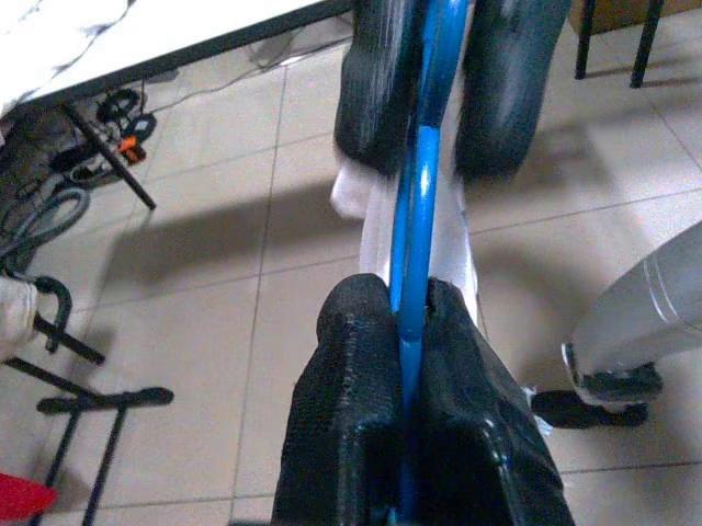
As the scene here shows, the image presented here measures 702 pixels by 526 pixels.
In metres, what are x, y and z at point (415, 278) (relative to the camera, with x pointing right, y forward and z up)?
(0.010, 0.073, -0.003)

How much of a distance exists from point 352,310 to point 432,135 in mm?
33

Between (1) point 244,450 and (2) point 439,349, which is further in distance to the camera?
(1) point 244,450

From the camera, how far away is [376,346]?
0.067 metres

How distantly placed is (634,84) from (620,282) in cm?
102.7

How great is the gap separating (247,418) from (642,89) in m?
1.296

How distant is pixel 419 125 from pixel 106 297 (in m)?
1.360

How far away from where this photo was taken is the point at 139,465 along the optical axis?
934mm

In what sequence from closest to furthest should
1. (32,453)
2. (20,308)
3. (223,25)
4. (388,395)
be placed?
(388,395), (223,25), (20,308), (32,453)

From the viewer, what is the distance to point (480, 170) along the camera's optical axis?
7.5 cm

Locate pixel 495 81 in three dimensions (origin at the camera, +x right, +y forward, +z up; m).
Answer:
(0.023, 0.073, 0.030)

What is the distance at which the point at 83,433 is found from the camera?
3.315 ft

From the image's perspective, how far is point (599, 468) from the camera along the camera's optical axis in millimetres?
728

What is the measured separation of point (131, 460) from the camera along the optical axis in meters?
0.945

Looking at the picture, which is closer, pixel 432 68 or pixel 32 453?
pixel 432 68

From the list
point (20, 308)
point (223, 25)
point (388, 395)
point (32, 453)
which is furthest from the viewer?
point (32, 453)

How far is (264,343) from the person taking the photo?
103.1 cm

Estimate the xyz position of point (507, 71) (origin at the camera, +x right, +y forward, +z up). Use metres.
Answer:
(0.025, 0.072, 0.031)

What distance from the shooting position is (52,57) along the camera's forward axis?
0.551 m

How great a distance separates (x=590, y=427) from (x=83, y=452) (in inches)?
41.18

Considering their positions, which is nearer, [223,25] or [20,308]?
[223,25]

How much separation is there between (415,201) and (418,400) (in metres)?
0.033

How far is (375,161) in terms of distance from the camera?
78 millimetres
